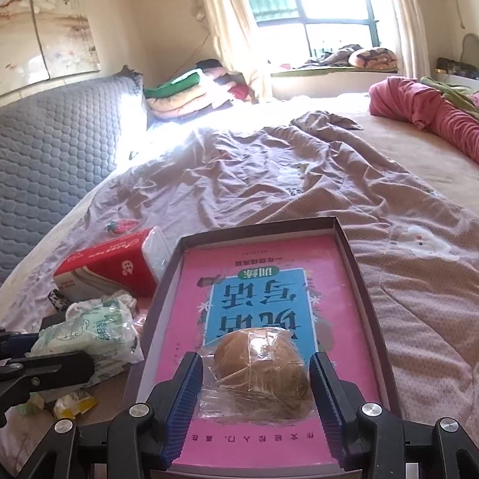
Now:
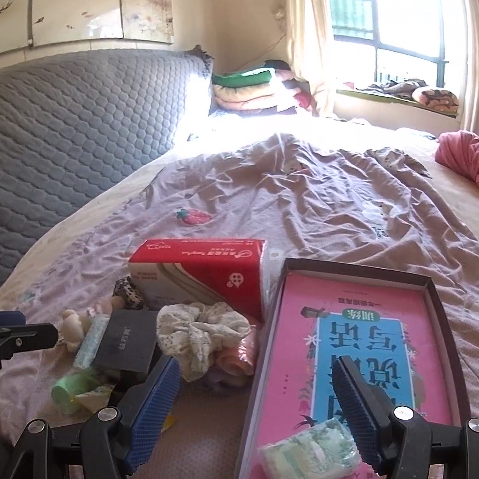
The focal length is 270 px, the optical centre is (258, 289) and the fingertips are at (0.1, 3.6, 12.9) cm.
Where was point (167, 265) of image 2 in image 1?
[78, 271]
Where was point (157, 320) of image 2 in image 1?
[66, 316]
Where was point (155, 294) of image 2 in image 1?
[78, 298]
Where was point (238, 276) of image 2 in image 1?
[128, 263]
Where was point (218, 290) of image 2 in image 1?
[118, 280]
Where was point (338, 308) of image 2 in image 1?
[235, 271]
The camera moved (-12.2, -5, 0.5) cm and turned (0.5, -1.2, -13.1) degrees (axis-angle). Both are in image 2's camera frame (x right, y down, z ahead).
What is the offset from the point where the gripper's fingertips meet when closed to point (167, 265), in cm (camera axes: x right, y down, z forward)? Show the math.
In image 1: (78, 271)
Lens distortion: too large to triangulate
Depth by eye: about 31.5 cm
Right of the camera: about -11.1 cm
Down from the camera: about -2.8 cm
From the fingertips = (right, down, depth) - fingertips = (-11.1, -2.8, 31.5) - (0.1, 3.6, 12.9) = (-11.2, -6.4, 18.6) cm
Between the fingers? no
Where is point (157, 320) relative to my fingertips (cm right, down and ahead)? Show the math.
In image 1: (66, 316)
Lens distortion: too large to triangulate
Depth by eye: about 26.1 cm
Right of the camera: about -10.3 cm
Down from the camera: about 3.2 cm
From the fingertips = (right, down, depth) - fingertips = (-10.3, 3.2, 26.1) - (0.1, 3.6, 12.9) = (-10.4, -0.4, 13.2) cm
Between the fingers? no
